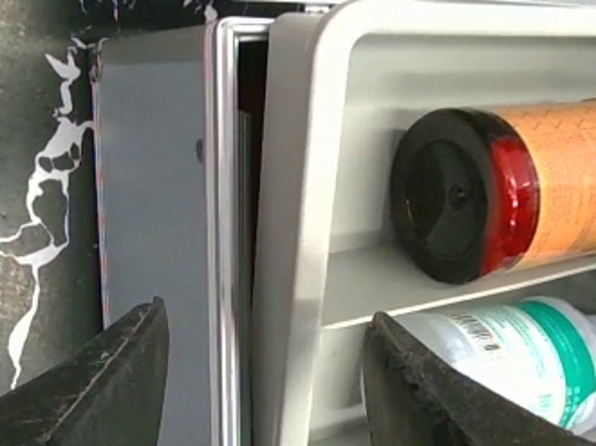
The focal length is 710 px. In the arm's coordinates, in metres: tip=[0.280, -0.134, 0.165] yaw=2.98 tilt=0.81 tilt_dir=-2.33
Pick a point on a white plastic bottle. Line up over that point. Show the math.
White plastic bottle: at (558, 362)
Spot straight below the gripper: (205, 288)
Offset right in the image ≈ 0.099 m
Offset up in the image ≈ -0.030 m
Image right, in the arm's axes = (cos(yaw), sin(yaw)) = (cos(2.98), sin(2.98)) = (-0.987, 0.161)
Image up, in the arm's axes = (-sin(yaw), cos(yaw)) = (-0.161, -0.987)
Move = offset right × image right + offset up × image up = 0.099 × (-0.987, 0.161) + (-0.030) × (-0.161, -0.987) = (-0.093, 0.046) m
Target = tip + move = (0.280, -0.134) + (-0.093, 0.046) = (0.187, -0.088) m
Distance to move = √((-0.093)² + 0.046²) = 0.104 m
Already lined up (within 0.02 m)? 0.104 ≥ 0.02, so no
